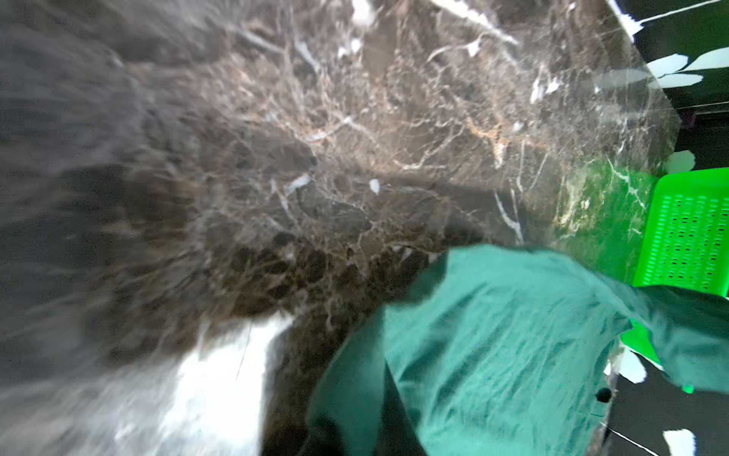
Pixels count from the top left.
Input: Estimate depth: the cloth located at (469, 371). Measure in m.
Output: Approximately 0.185 m.
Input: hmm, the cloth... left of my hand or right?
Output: Right.
